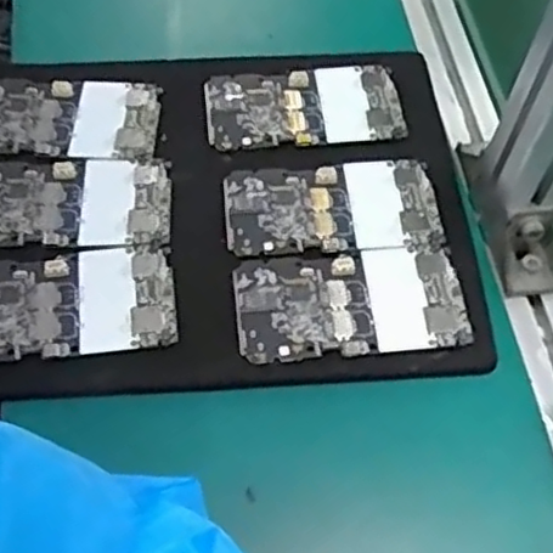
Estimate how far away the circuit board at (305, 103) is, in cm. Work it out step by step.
Opposite edges: (206, 114), (400, 100)
Real size ≈ 13.2 cm
Apparent size = sqrt((400 - 206)^2 + (114 - 100)^2) = 195 px
Focal length ≈ 780 px
Depth = focal length * real size / apparent size = 780 * 13.2 / 195 = 52.8 cm
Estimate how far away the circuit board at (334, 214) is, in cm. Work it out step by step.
Opposite edges: (224, 212), (437, 204)
Real size ≈ 13.3 cm
Apparent size = sqrt((437 - 224)^2 + (212 - 204)^2) = 213 px
Depth = focal length * real size / apparent size = 780 * 13.3 / 213 = 48.7 cm
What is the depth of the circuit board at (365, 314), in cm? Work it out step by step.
Opposite edges: (236, 314), (462, 293)
Real size ≈ 13.2 cm
Apparent size = sqrt((462 - 236)^2 + (314 - 293)^2) = 227 px
Depth = focal length * real size / apparent size = 780 * 13.2 / 227 = 45.4 cm
